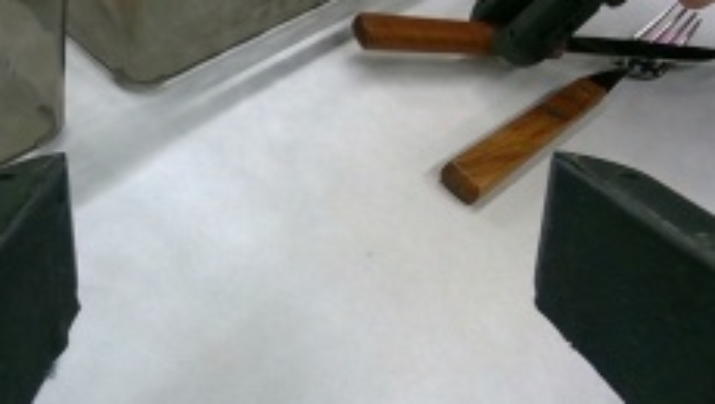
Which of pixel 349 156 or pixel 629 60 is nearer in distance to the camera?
pixel 349 156

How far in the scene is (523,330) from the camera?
21.5 centimetres

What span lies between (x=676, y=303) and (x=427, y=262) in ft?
0.464

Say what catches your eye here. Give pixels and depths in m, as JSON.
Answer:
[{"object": "fork", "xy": [530, 135], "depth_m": 0.266}]

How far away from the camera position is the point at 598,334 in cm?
9.4

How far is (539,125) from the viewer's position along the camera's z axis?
0.890 feet

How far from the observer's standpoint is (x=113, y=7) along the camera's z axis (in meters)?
0.211

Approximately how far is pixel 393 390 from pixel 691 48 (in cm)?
26.5

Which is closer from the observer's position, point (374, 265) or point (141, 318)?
point (141, 318)

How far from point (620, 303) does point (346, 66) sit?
204mm

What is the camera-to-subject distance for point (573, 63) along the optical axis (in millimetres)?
333

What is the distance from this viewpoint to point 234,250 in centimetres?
20.0

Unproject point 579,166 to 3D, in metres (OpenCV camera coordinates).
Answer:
(0.029, -0.005, 0.095)

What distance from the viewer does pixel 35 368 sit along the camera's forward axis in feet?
0.279

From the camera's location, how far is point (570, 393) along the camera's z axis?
206 millimetres

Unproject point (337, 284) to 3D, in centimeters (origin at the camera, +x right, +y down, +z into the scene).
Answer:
(-0.7, 2.4, 20.4)

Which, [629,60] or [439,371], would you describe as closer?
[439,371]

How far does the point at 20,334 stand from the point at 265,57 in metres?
0.201
